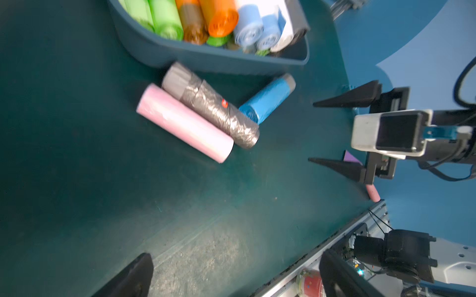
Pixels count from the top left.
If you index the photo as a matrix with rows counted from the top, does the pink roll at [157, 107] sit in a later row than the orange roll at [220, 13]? yes
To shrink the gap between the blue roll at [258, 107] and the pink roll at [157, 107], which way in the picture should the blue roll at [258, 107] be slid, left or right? left
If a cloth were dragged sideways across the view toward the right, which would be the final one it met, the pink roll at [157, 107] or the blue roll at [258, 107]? the blue roll
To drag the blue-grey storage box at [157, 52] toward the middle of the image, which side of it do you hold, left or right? right
